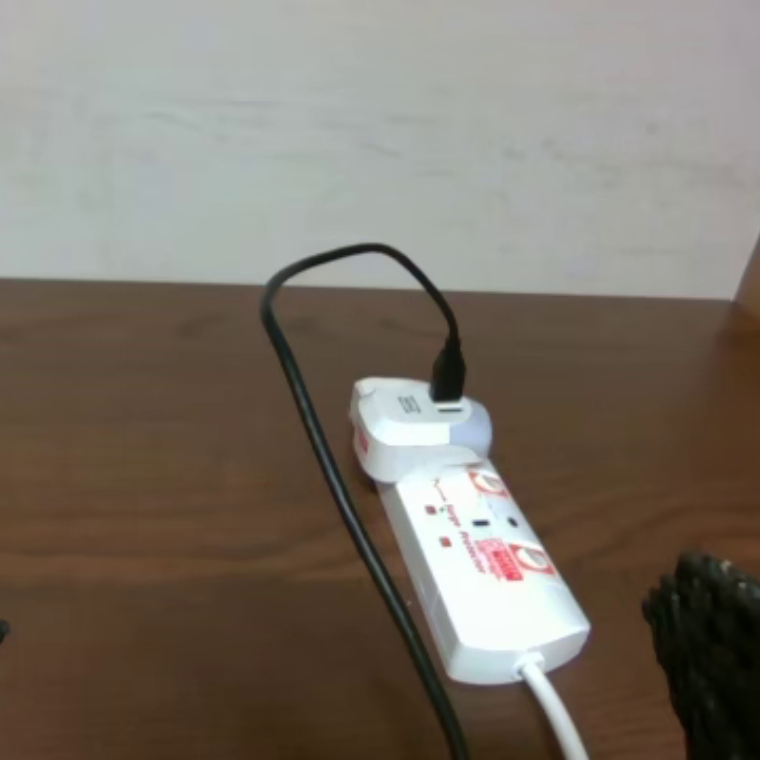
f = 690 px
1. How far is the white adapter near (507,621) from where the fingertips are (mm)?
214 millimetres.
